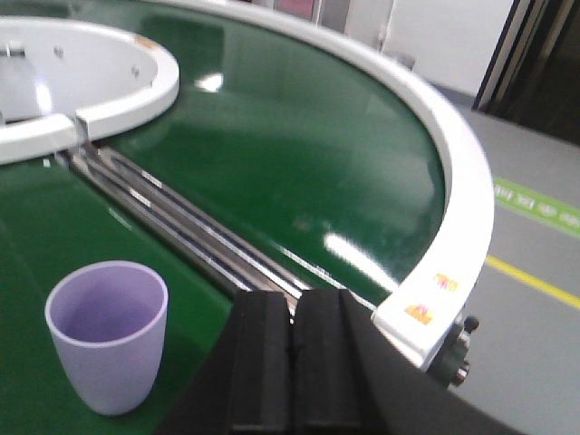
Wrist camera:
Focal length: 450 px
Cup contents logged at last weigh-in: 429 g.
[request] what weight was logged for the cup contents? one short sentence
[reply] The logged weight of the cup contents was 429 g.
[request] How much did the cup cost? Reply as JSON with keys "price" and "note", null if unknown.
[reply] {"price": null, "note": "can't tell the price from a photo"}
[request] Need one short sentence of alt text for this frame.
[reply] A lilac cup sits on a dark green surface with curved white edging, with dark gripper fingers in the foreground.
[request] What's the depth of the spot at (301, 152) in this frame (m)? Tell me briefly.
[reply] Close to 0.727 m.
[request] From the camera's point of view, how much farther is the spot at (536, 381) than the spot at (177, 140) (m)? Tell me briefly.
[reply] Just about 0.637 m.
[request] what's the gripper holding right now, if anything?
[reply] nothing visible
